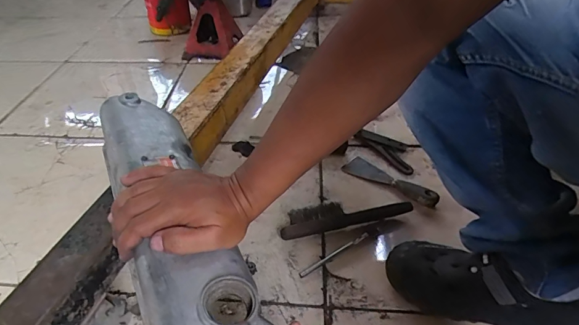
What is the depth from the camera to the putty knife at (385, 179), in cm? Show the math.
Opposite edges: (346, 162), (439, 201)
Real span across the view ≈ 19.6 cm
Apparent span = √((439 - 346)² + (201 - 162)²) = 101 px
Focal length ≈ 370 px
Depth = focal length × real span / apparent span = 370 × 19.6 / 101 = 71.8 cm
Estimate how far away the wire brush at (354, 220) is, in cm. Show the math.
Opposite edges: (279, 235), (412, 205)
Real span across the view ≈ 24.2 cm
Apparent span = √((412 - 279)² + (235 - 205)²) = 136 px
Depth = focal length × real span / apparent span = 370 × 24.2 / 136 = 65.8 cm
